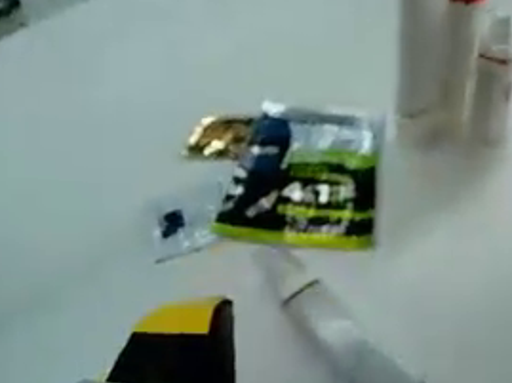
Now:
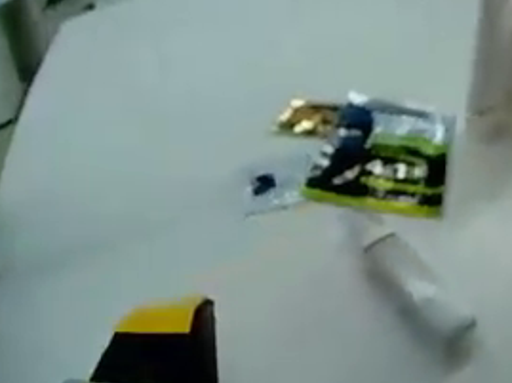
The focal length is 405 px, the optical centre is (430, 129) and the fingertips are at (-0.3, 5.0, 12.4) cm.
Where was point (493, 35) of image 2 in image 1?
[420, 22]
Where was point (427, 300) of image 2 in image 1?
[360, 364]
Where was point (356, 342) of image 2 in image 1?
out of view
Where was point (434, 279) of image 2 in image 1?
[368, 335]
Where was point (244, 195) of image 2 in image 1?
[153, 238]
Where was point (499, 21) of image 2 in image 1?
[426, 6]
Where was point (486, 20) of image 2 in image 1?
[410, 5]
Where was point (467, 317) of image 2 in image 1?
[413, 381]
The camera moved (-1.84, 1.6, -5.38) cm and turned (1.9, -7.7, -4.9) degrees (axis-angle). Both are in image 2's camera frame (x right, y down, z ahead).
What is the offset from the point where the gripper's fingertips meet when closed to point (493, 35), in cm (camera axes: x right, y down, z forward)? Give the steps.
Match in image 1: (420, 22)
Lens distortion: too large to triangulate
Estimated depth ≈ 34.0 cm
Right of the camera ≈ 5.5 cm
Down from the camera ≈ -8.1 cm
From the fingertips = (right, down, depth) - fingertips = (5.5, -8.1, 34.0) - (-0.3, 5.0, 12.4) = (5.8, -13.1, 21.6) cm
Between the fingers? no
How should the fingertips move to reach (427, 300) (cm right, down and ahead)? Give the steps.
Match in image 1: (360, 364)
Lens distortion: too large to triangulate
Estimated depth ≈ 22.5 cm
Right of the camera ≈ -0.2 cm
Down from the camera ≈ 10.1 cm
From the fingertips = (right, down, depth) - fingertips = (-0.2, 10.1, 22.5) - (-0.3, 5.0, 12.4) = (0.1, 5.1, 10.1) cm
Between the fingers? no
